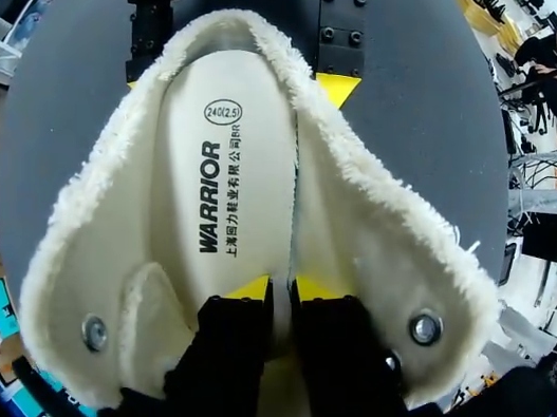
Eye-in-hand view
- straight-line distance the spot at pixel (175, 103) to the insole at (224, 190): 1.9 in
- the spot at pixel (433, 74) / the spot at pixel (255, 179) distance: 6.0 in
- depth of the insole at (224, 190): 3.8 in
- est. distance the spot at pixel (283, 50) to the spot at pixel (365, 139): 2.8 in
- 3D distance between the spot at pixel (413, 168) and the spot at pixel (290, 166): 3.2 in
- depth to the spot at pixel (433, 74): 4.4 in
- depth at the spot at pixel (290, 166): 3.7 in
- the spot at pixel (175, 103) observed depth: 3.4 in
